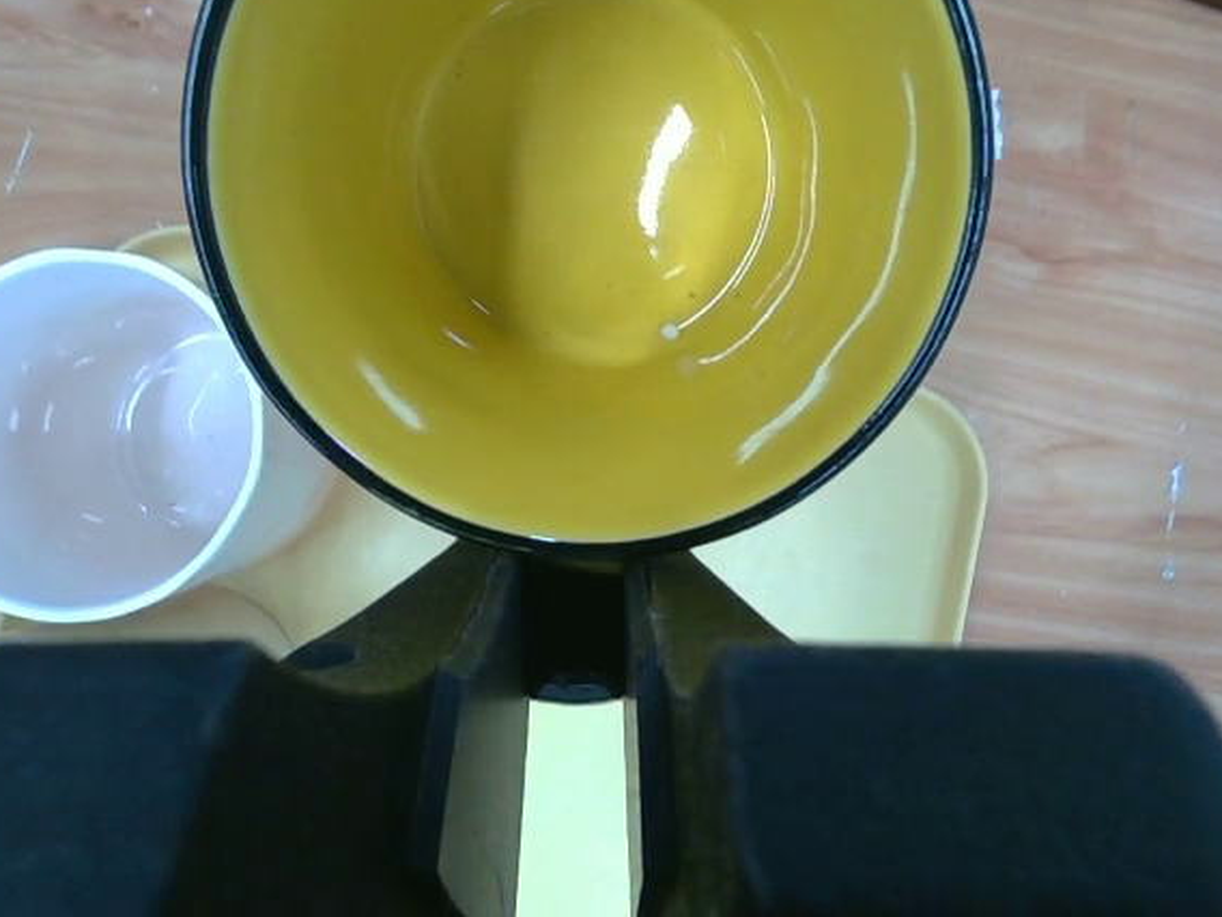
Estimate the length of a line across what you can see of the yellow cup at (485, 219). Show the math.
Physical size ~ 9.1 cm
Endpoints: (194, 219), (984, 219)
Apparent size = 984 - 194 = 790 px
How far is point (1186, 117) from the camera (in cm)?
30.4
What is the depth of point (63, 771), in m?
0.030
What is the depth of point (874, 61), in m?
0.105
